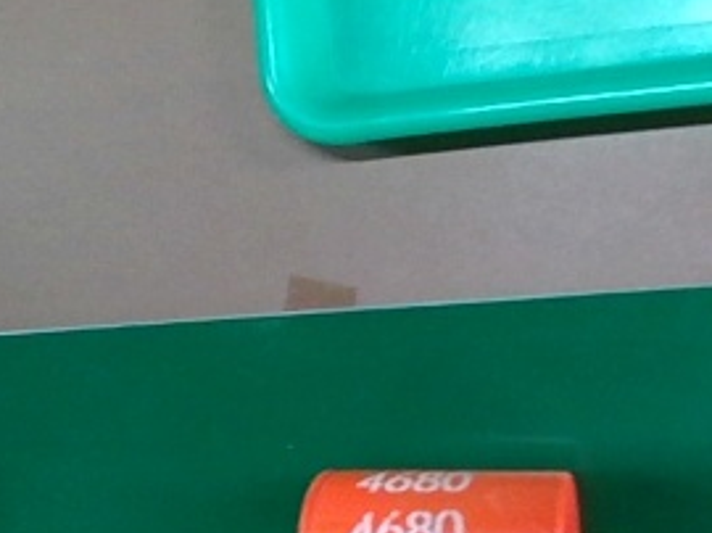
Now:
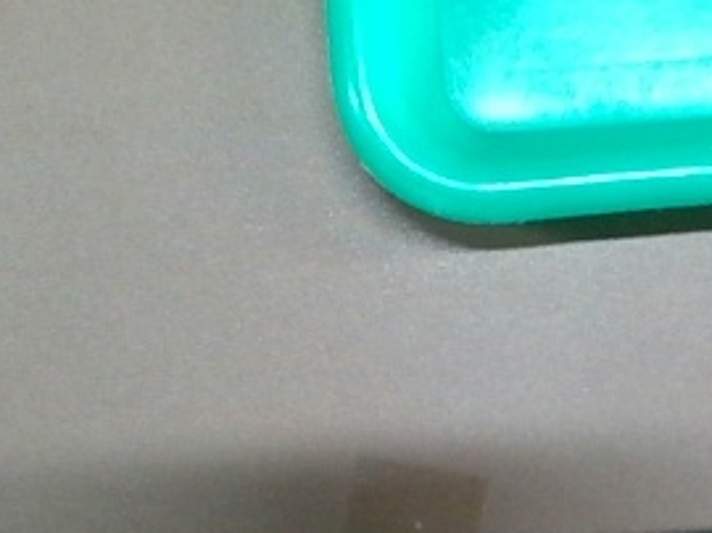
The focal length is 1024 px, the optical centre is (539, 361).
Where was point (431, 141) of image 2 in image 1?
[313, 100]
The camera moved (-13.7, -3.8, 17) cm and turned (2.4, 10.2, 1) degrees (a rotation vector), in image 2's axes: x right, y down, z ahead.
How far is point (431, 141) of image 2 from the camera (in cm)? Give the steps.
In image 1: (313, 100)
Lens distortion: small
Corrected for the turn = (313, 100) rotated by (-2.4, -10.2, -1) degrees = (111, 137)
Disparity in x = 111 - 431 = -320 px
Pixels from centre = 111 - 539 = -428 px
Depth = (focal length * move right - pixels from centre * move ahead) / disparity = (1024 * (-13.7) - (-428) * 17) / (-320) = (-14028.8 - (-7276)) / (-320) = -6752.8 / (-320) = 21.1 cm
